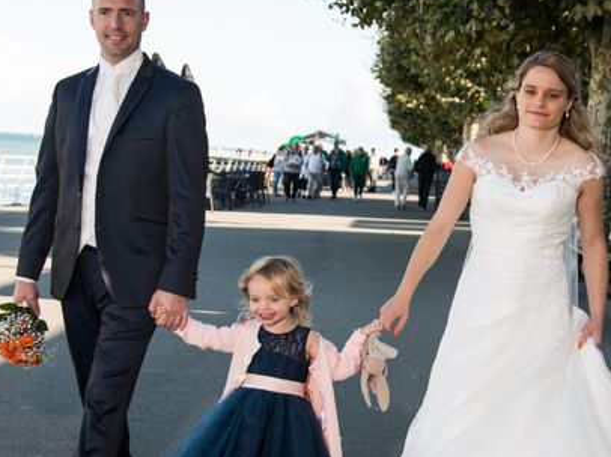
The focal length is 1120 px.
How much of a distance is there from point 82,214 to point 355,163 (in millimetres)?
38689

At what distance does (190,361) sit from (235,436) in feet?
13.7

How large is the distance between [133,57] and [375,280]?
9.62m

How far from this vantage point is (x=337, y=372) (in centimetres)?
424

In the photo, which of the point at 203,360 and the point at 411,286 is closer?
the point at 411,286

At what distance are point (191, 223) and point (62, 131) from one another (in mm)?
649

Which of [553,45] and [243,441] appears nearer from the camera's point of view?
[243,441]

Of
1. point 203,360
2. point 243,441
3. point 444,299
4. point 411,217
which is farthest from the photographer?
point 411,217

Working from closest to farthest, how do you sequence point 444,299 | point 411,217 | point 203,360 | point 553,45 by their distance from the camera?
point 203,360, point 444,299, point 553,45, point 411,217

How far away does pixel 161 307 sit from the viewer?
4.10 m

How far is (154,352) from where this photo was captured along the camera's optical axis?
28.2 feet

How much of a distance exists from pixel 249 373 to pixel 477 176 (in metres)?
1.15

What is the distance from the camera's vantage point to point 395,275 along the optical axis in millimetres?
14300

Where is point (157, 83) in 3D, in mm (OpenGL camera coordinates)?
(-555, 545, -4233)

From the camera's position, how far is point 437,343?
9.19 metres

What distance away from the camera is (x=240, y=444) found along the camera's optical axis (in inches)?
162

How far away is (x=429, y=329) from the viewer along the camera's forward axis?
993 centimetres

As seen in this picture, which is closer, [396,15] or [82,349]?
[82,349]

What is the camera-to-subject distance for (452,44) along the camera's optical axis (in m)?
17.8

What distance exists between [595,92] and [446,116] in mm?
34835

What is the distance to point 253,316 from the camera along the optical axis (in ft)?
14.1

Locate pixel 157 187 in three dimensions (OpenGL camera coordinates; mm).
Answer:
(-548, 154, -4196)

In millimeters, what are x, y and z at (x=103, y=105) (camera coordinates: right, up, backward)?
(-765, 465, -4290)
